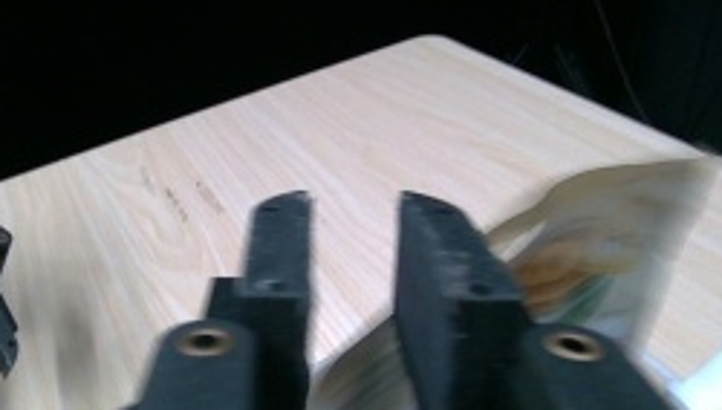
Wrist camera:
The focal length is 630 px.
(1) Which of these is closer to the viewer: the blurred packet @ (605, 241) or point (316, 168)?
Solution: The blurred packet @ (605, 241).
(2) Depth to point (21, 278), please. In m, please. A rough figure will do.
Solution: About 0.41 m.
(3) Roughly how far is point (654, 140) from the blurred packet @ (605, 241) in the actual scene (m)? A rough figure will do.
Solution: About 0.36 m.
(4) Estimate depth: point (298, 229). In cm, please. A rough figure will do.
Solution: About 9 cm.
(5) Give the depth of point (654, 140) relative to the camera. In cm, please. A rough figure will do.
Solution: About 49 cm.
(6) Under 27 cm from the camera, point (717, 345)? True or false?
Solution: False.
